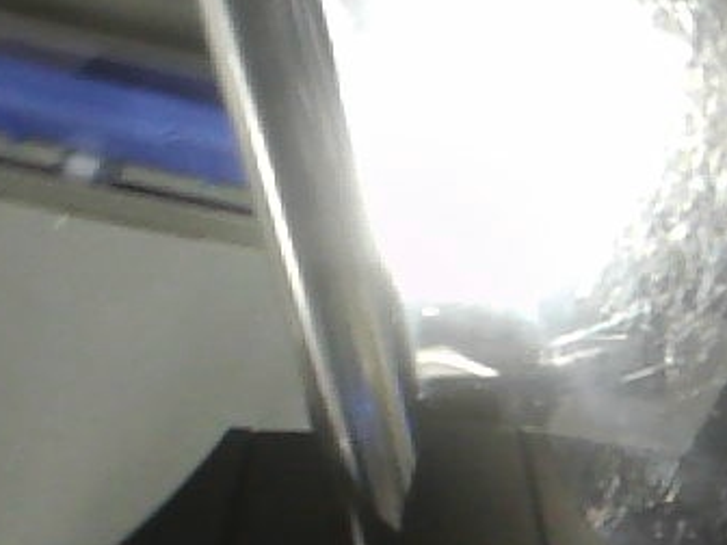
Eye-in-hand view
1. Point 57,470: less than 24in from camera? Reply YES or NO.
NO.
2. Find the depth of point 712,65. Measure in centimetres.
The depth is 14.5cm.
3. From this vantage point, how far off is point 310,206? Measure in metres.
The depth is 0.118m.
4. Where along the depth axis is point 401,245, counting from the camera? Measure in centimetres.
Point 401,245 sits about 14.0cm away.
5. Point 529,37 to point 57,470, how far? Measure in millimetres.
Around 1041mm, point to point.
